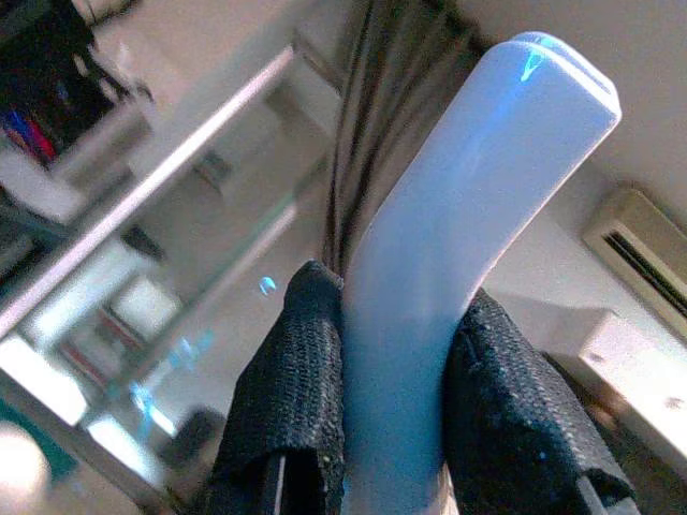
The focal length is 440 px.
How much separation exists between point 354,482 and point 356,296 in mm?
33

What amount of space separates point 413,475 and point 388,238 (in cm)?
4.1

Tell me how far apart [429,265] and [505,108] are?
0.03 m

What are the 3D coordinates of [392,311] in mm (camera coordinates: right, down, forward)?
(8, 9, 72)

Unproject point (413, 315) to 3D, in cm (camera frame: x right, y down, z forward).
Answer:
(1.1, 1.0, 7.2)

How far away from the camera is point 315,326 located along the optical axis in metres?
0.07

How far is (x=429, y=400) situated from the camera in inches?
2.88

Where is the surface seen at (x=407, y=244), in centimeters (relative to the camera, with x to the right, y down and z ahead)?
(1.0, -0.2, 7.1)

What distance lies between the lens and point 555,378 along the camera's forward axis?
0.06m

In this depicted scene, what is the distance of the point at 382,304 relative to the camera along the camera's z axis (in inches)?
2.86

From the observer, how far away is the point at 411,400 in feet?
0.24

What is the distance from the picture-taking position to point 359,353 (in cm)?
7.5

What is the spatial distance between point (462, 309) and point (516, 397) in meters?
0.02

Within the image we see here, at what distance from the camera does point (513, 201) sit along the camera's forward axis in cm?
7.2

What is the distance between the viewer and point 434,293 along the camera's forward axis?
0.07 metres

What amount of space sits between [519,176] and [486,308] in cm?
2.2

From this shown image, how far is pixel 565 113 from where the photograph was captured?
0.07 m
